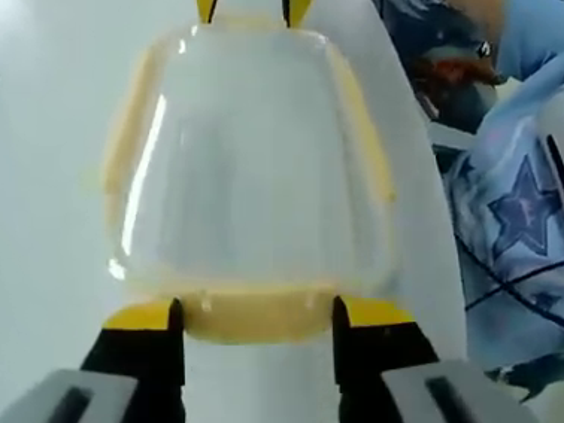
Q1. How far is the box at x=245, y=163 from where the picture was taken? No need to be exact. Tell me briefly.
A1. Roughly 23 centimeters from the viewpoint.

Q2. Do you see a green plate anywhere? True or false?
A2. false

